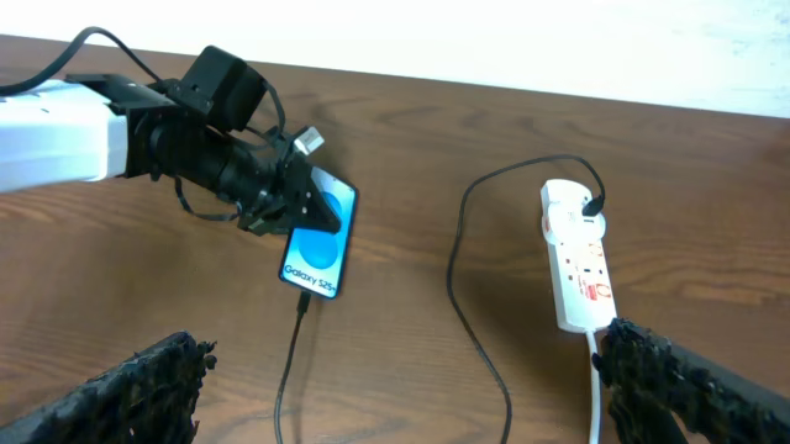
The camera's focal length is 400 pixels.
From the camera's view, the space between the charger at <572, 223> and the phone at <316, 248> lies on which side of the charger at <572, 223>, left or right?
=> left
Reading across the image the way English is read, which one comes earlier, the charger at <572, 223> or the phone at <316, 248>?
=> the phone
